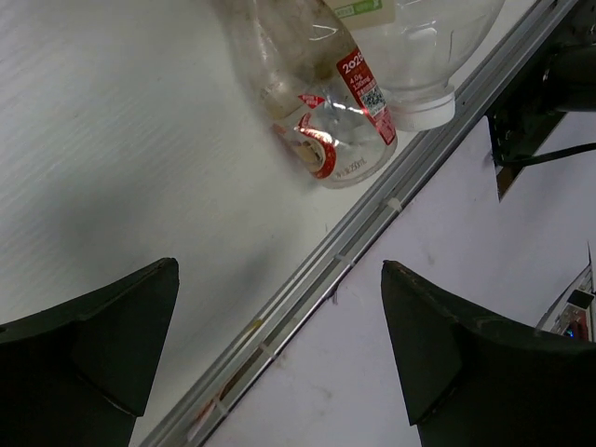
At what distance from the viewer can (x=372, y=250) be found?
0.31 m

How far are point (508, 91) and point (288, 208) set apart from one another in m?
0.26

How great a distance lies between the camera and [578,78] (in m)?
0.34

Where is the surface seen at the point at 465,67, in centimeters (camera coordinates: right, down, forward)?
(15.0, -13.8, 31.3)

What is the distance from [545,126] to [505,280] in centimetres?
19.9

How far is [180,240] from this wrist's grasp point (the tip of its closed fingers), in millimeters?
89

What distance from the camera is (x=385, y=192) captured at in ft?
0.99

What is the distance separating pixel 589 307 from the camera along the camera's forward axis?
0.68 m

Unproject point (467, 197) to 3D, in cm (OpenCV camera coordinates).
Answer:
(17.8, -2.9, 36.6)

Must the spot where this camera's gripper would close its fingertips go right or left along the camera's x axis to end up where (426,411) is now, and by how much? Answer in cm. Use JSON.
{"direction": "right", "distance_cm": 4.2}

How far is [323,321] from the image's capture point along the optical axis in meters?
0.30

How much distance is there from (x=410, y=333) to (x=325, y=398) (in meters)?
0.25

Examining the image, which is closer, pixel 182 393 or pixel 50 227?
pixel 50 227

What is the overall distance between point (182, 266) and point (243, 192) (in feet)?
0.19

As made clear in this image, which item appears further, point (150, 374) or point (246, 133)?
point (246, 133)

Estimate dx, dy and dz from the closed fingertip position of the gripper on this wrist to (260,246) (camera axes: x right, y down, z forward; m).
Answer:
(-0.015, -0.004, 0.098)

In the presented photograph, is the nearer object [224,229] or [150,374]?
[150,374]

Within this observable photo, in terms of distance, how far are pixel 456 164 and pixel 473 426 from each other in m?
0.30

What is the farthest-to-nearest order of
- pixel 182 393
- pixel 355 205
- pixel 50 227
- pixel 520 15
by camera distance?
1. pixel 520 15
2. pixel 355 205
3. pixel 182 393
4. pixel 50 227

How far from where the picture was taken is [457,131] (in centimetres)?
32.9

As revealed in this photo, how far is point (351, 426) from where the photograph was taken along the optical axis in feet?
1.21

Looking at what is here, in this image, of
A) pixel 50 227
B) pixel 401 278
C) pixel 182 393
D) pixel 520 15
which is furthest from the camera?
pixel 520 15

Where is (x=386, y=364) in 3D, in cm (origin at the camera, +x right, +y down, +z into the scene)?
(9.6, 13.9, 36.9)

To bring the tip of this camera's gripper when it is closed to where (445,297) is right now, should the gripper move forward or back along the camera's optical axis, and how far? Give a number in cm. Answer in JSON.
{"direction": "back", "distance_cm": 4.9}

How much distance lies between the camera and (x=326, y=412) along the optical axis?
335mm

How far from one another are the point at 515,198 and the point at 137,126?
0.43 m

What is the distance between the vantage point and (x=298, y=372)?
0.30 meters
